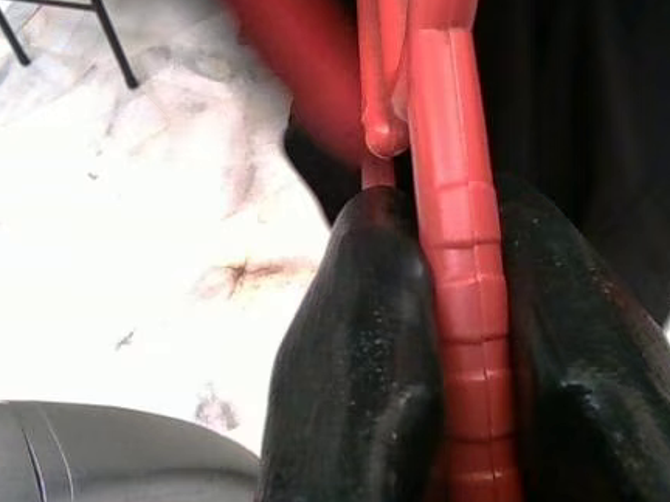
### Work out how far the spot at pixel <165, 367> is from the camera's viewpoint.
The spot at pixel <165, 367> sits about 91.5cm away.

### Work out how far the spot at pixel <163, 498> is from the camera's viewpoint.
The spot at pixel <163, 498> sits about 33.3cm away.

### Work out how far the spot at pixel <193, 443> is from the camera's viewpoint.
The spot at pixel <193, 443> sits about 37.4cm away.

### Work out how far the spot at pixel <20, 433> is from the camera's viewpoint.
The spot at pixel <20, 433> sits about 28.7cm away.

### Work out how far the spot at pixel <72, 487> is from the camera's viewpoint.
The spot at pixel <72, 487> sits about 28.6cm away.

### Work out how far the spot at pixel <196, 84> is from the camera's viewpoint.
The spot at pixel <196, 84> sits about 122.8cm away.

